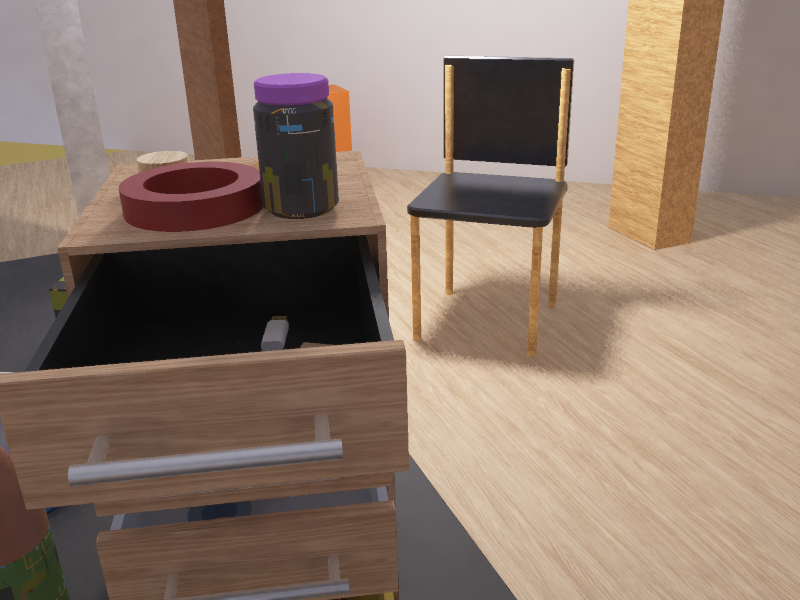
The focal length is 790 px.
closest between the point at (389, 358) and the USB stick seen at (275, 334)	The point at (389, 358).
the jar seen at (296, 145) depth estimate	59 centimeters.
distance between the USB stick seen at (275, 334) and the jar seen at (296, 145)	15 centimeters.
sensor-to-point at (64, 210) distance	396 centimeters.
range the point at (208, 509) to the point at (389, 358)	35 centimeters.
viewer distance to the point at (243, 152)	478 centimeters.
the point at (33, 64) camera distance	503 centimeters.
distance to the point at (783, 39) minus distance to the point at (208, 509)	288 centimeters.
